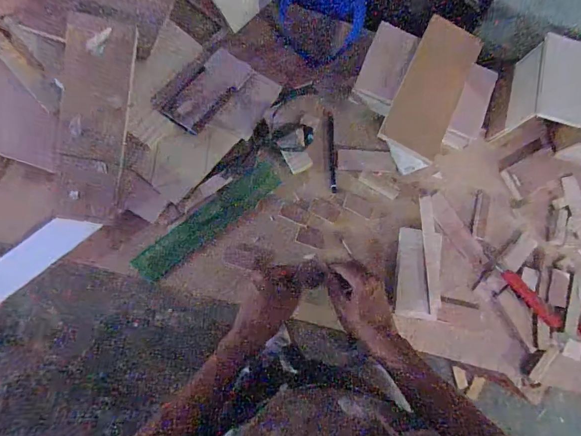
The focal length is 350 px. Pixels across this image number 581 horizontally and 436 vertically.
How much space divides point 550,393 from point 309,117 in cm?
58.7

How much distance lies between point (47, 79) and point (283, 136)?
0.326m

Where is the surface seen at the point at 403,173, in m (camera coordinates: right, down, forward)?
(0.190, -0.074, 0.572)

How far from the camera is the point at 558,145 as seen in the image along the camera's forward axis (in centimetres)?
57.4

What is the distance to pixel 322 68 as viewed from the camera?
0.579m

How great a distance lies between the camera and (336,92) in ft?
1.872

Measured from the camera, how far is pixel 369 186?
57.3 cm

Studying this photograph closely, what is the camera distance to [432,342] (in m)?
0.520

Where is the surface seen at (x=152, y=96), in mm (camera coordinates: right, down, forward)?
(-190, -170, 510)

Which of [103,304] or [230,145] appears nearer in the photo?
[103,304]

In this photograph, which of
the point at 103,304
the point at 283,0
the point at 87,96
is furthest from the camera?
the point at 283,0

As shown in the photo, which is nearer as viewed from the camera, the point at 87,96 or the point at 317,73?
the point at 87,96

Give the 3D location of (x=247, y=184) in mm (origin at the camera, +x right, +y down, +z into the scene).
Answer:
(-66, -52, 560)

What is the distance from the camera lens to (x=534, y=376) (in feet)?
1.731

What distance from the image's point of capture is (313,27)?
1.938ft

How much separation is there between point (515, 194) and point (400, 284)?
0.853 feet

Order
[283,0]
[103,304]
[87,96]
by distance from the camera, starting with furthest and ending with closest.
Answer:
1. [283,0]
2. [87,96]
3. [103,304]

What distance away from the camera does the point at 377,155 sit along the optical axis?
0.577 m

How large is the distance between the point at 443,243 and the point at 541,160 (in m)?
0.238

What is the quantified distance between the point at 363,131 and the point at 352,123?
2.2 cm

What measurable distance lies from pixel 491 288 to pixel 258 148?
17.25 inches

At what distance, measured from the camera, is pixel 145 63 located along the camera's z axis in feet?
1.647

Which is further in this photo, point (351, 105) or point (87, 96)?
point (351, 105)
